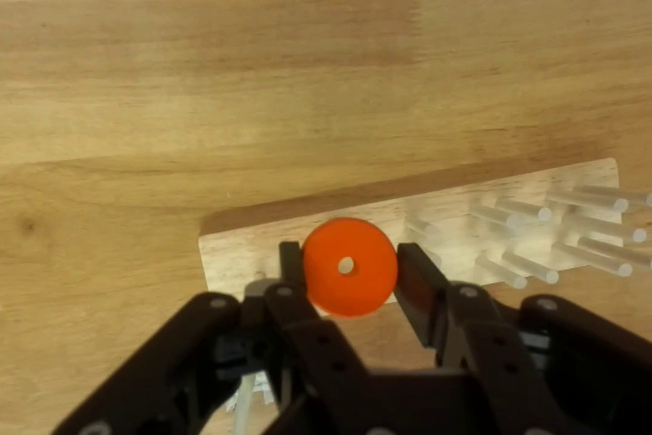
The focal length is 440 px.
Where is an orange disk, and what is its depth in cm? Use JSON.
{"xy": [351, 287], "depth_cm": 16.1}
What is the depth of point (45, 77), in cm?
21.8
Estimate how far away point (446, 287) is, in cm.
13.0
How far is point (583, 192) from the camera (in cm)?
21.1
